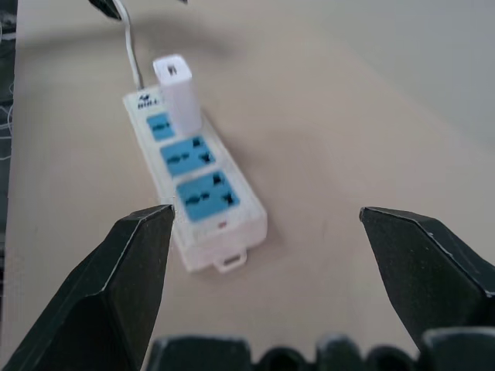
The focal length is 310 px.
- Roughly how long would you say the white charger at pixel (172, 71) is in centimeters? Digits only.
= 5.6
- How wide does the white charger at pixel (172, 71) measure in centimeters? Digits only.
= 2.2
- In three-dimensional space, how far apart are the power strip at pixel (220, 216) and the white charger at pixel (172, 71) in centimeters? Digits only.
= 10.4
- please estimate depth for the power strip
Report lengths in centimeters. Digits only.
= 18.2
